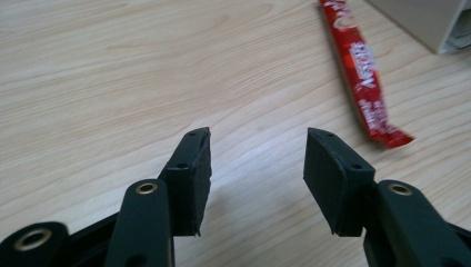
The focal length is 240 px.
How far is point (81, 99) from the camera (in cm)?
15.6
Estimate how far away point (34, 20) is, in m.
0.204
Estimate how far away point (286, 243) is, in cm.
10.9
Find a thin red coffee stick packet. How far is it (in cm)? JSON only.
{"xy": [353, 51], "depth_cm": 15.4}
